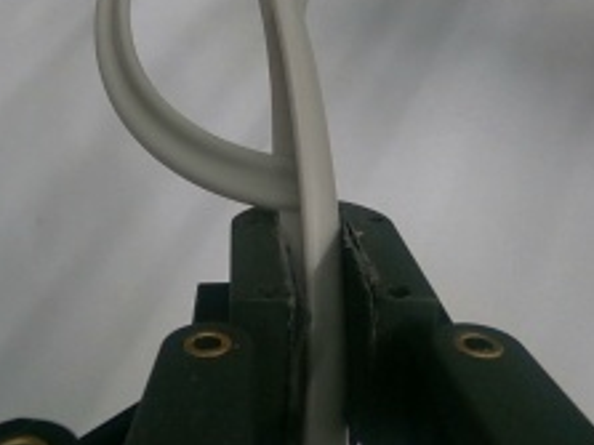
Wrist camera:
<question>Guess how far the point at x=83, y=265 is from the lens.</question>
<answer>217 millimetres</answer>
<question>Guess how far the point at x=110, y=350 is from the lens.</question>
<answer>206 millimetres</answer>
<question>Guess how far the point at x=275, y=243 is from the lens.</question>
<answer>95 millimetres</answer>
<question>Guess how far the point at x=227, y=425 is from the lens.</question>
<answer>58 millimetres</answer>
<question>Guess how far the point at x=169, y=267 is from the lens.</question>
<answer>225 millimetres</answer>
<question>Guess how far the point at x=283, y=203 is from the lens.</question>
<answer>102 millimetres</answer>
